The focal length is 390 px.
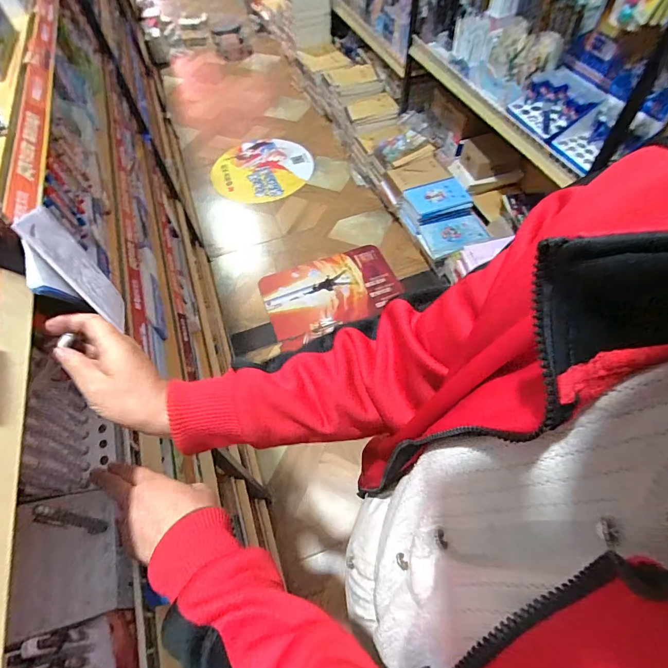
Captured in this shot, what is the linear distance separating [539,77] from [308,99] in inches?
66.59

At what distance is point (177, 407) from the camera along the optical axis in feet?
1.114

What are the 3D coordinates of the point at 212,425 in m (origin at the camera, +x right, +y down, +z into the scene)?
(-0.109, 0.082, 0.346)

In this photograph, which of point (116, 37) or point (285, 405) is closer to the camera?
point (285, 405)

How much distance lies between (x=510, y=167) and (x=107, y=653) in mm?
1846

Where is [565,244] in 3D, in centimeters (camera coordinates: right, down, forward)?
(8.3, -3.2, 13.9)

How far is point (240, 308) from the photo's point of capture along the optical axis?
1661 millimetres

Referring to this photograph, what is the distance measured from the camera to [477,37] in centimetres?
137.3

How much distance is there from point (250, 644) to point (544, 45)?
1.625 m

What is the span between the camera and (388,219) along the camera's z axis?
1.883 m

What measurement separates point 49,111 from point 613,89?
4.259 feet

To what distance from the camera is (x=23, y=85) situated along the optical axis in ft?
1.704

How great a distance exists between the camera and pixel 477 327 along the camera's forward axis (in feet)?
0.841

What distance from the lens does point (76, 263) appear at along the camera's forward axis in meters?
0.378

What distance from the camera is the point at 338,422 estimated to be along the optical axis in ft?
1.149

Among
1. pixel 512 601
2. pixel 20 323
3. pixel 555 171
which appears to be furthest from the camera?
pixel 555 171

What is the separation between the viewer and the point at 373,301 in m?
1.659

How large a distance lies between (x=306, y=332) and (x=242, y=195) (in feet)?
3.279

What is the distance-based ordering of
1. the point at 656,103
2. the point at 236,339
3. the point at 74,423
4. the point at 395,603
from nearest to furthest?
1. the point at 395,603
2. the point at 74,423
3. the point at 656,103
4. the point at 236,339

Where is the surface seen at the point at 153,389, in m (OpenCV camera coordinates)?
(-0.159, 0.049, 0.341)

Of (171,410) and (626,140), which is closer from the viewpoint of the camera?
(171,410)

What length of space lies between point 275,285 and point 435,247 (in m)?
0.710

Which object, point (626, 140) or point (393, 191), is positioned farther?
point (393, 191)
